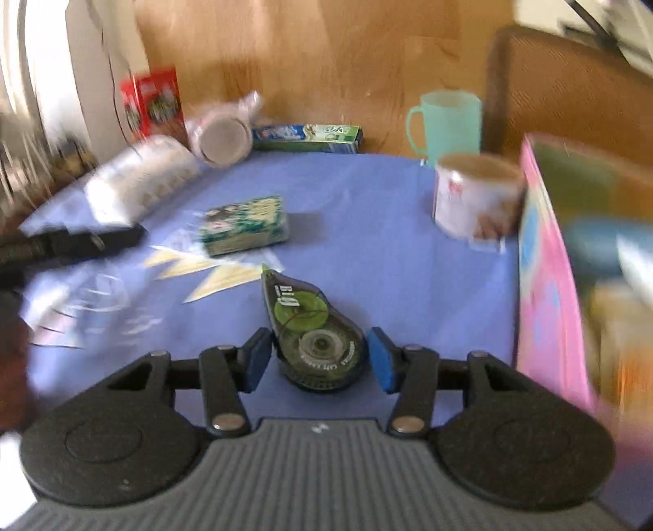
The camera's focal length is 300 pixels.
> What is the true length of the green packet, not its size in pixels? I need it in m. Roughly is fine.
0.08 metres
> For this photo, is the green packet or the correction tape closer to the camera?
the correction tape
> How long would a straight line from the correction tape at (312, 331) to the green packet at (245, 225) be? I need it in m. Roughly is fine.
0.15 metres
